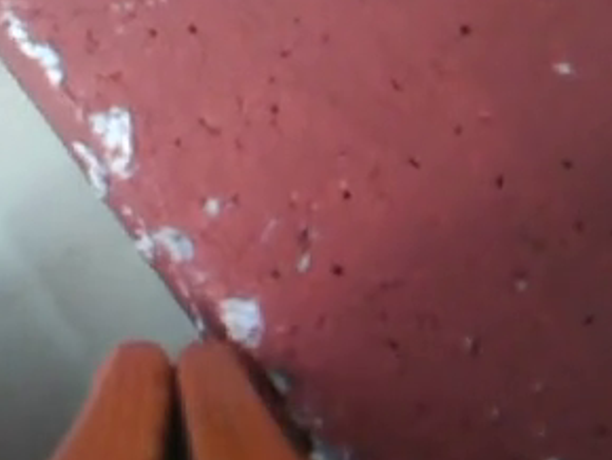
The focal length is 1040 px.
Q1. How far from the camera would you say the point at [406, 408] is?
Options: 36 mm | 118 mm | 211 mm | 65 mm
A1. 118 mm

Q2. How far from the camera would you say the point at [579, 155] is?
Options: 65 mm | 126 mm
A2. 126 mm

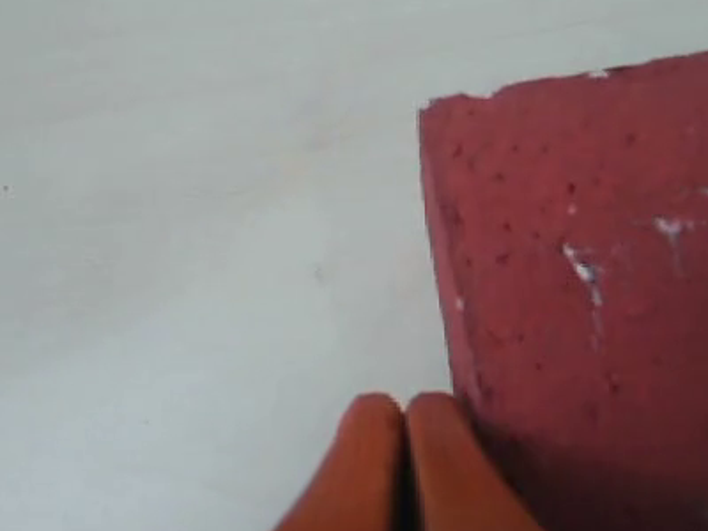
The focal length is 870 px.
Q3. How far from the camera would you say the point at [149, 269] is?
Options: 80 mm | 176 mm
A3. 176 mm

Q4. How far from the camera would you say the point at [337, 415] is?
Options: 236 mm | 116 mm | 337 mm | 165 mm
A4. 165 mm

